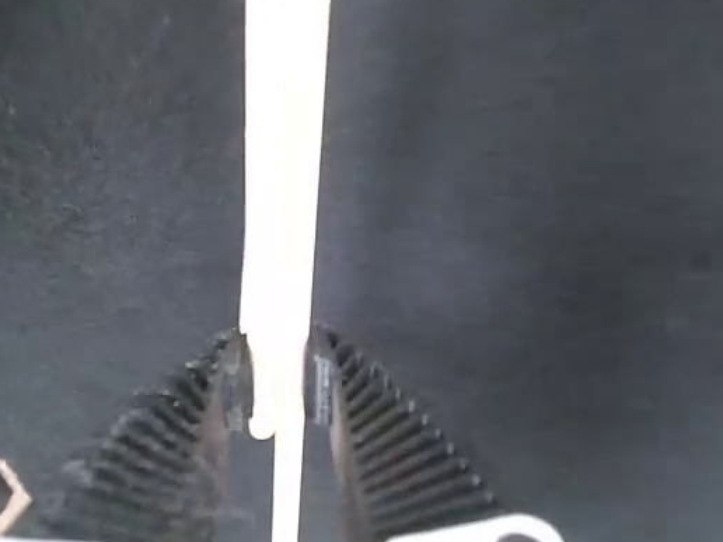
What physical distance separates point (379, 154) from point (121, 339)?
8.2cm

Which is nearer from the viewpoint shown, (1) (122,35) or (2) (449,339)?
(1) (122,35)

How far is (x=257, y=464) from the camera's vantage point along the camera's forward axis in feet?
0.610

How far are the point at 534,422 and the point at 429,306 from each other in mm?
54

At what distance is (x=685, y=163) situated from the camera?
164 millimetres

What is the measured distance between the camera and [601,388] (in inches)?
7.56

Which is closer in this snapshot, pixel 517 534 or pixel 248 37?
pixel 517 534

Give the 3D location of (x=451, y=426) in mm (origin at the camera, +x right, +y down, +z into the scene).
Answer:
(27, 46, 191)

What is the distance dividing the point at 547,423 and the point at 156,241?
126 millimetres

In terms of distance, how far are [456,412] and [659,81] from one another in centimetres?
10.2

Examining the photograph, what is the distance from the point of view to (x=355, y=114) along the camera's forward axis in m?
0.148

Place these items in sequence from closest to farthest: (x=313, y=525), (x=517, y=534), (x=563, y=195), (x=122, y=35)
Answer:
(x=517, y=534), (x=122, y=35), (x=563, y=195), (x=313, y=525)

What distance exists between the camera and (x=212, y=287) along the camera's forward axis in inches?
6.30

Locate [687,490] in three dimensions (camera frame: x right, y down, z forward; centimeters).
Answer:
(10.5, 7.1, 21.4)

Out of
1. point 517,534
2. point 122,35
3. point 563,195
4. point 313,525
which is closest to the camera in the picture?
point 517,534

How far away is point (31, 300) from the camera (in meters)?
0.156

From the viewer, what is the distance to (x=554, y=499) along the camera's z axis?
0.210 metres

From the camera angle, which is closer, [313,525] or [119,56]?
[119,56]

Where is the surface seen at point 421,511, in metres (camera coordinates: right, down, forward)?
(0.008, 0.033, 0.088)

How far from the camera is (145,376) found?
0.168 meters

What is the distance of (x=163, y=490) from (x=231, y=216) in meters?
0.079

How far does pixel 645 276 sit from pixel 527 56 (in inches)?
2.74

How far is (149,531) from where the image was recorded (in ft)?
0.270
